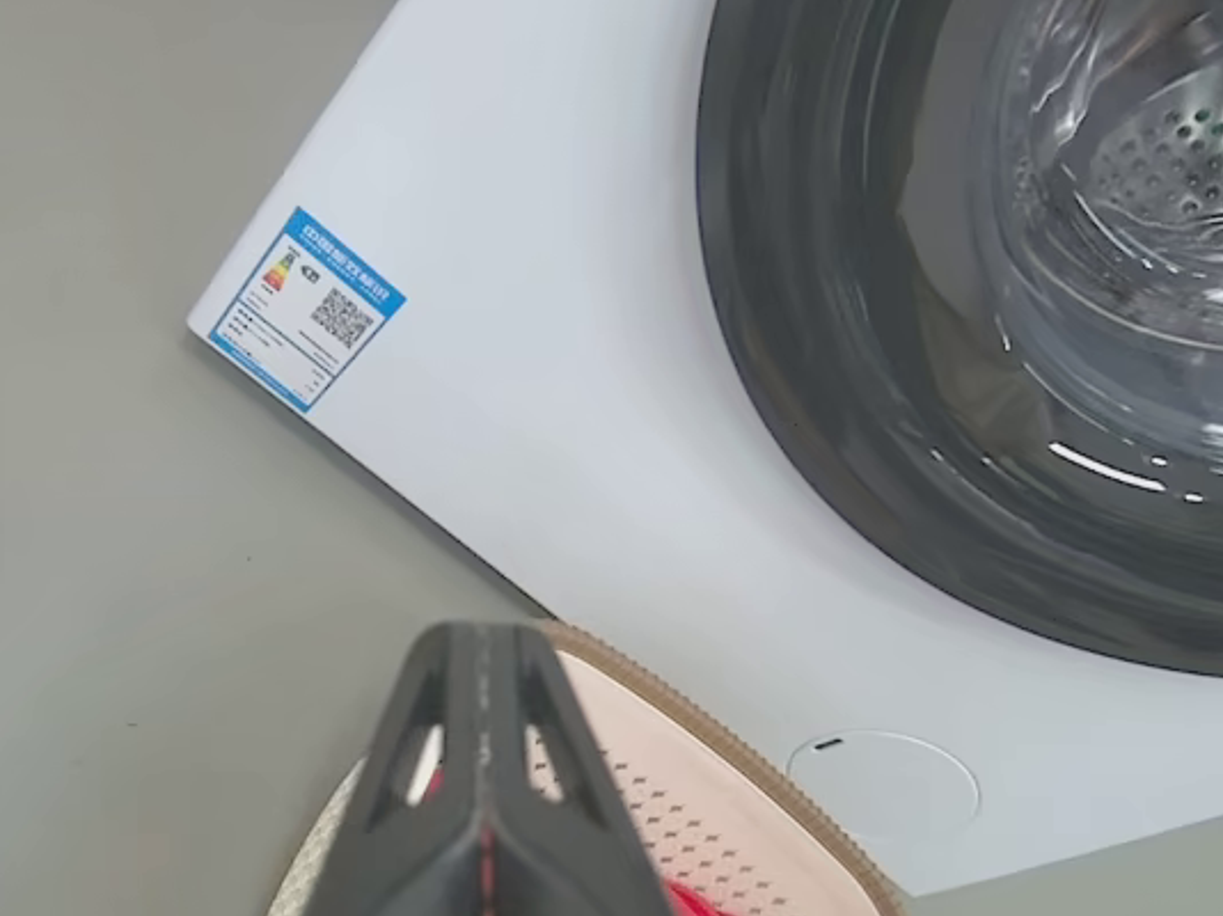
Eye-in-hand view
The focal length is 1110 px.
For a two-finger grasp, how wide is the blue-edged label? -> 6.5 centimetres.
